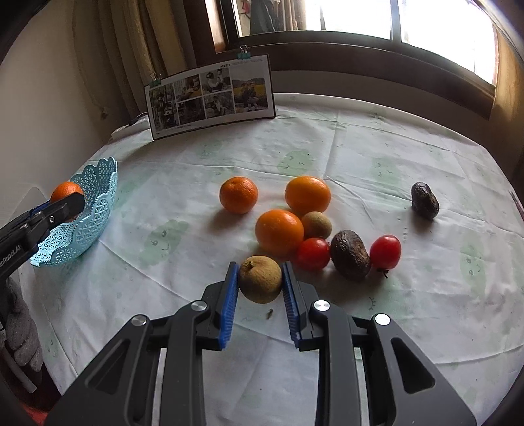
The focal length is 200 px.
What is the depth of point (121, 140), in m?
0.51
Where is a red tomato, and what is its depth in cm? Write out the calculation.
Location: (313, 255)
Edges: (311, 270), (315, 237)
Apparent span = sqrt((315 - 311)**2 + (270 - 237)**2) = 33 px
Real span ~ 2.5 cm
Distance from the camera = focal length * real span / apparent span = 200 * 2.5 / 33 = 15.2 cm
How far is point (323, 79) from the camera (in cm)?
57.6
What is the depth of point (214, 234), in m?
0.20
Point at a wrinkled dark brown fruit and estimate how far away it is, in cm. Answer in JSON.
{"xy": [350, 258], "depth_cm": 12.6}
